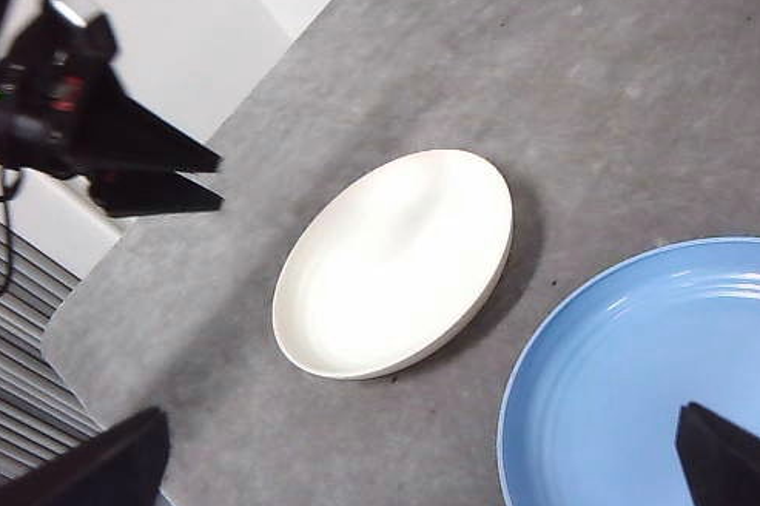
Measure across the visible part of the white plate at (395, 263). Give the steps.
Actual span ≈ 19.5 cm
Edge pixels: (287, 359), (501, 175)
Apparent span = √((501 - 287)² + (359 - 175)²) = 282 px
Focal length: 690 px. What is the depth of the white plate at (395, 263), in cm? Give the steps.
Distance = focal length × actual span / apparent span = 690 × 19.5 / 282 = 47.7 cm
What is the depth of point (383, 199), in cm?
55.7
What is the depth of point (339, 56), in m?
0.775
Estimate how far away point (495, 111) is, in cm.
57.0
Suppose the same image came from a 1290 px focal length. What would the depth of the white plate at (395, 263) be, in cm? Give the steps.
Distance = focal length × actual span / apparent span = 1290 × 19.5 / 282 = 89.2 cm
